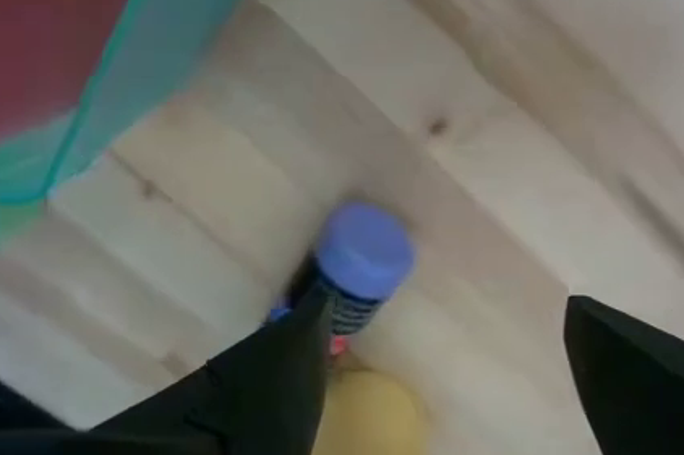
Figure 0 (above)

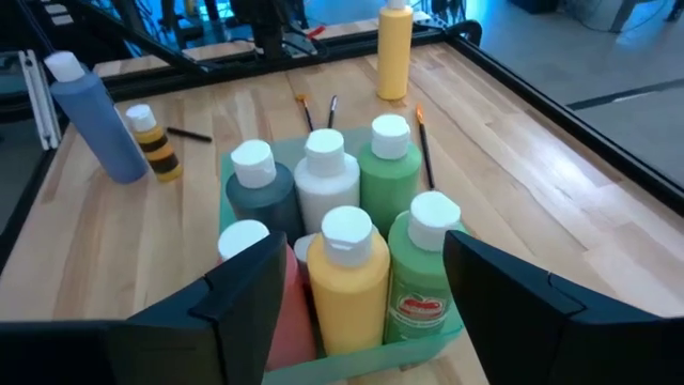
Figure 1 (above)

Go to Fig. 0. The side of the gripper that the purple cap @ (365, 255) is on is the left.
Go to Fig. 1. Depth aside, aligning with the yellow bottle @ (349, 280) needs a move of 6 mm left and 58 mm down.
